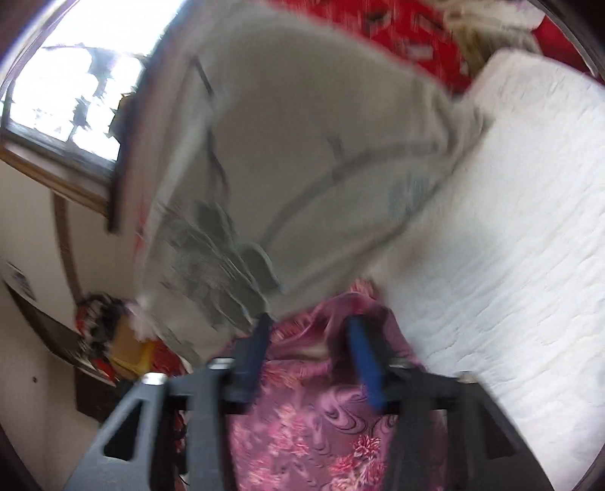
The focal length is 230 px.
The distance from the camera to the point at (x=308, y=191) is 17.7 centimetres.
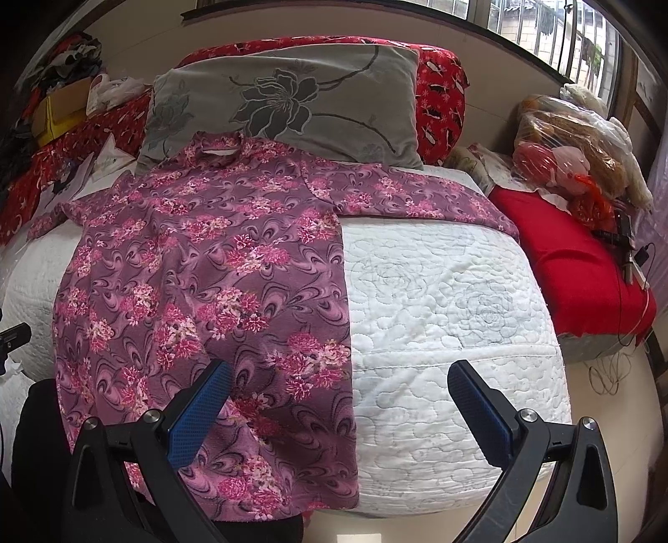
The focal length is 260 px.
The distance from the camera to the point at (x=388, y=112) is 41.0 centimetres.
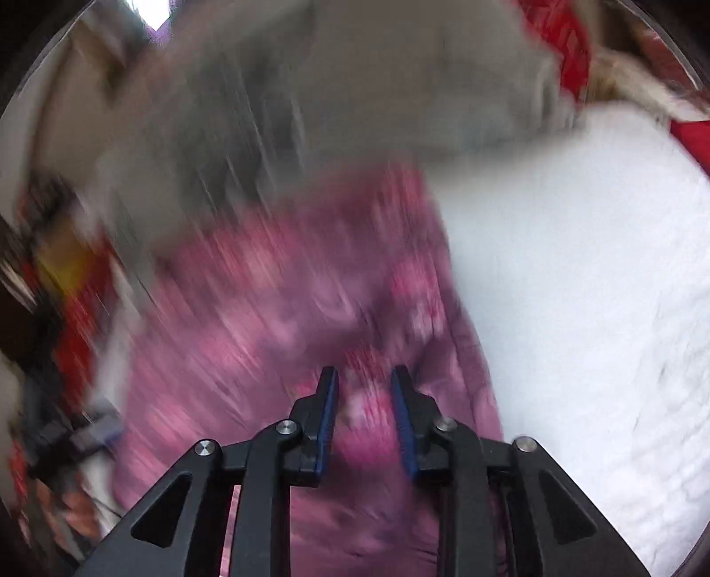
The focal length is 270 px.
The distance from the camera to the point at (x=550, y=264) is 12.1 centimetres.
